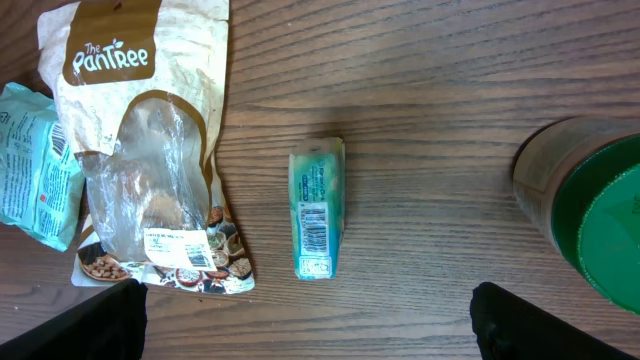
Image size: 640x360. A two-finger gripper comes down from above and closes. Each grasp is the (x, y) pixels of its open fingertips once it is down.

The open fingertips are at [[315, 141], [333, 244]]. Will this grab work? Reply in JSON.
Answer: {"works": false, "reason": "too_narrow"}

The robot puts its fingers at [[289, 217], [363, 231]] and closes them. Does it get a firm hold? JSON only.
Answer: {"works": true}

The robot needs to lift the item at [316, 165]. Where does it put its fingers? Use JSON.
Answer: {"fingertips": [[274, 183], [379, 207]]}

